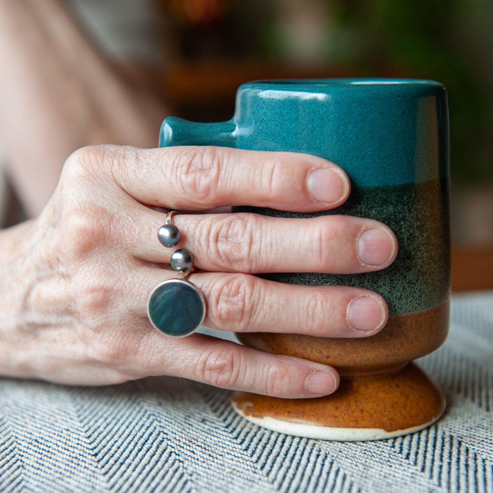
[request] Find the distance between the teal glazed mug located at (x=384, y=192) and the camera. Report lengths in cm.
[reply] I'd estimate 25.4 cm.
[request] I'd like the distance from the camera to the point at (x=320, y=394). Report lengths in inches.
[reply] Its depth is about 10.6 in.
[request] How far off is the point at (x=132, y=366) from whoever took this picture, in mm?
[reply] Its depth is about 282 mm.
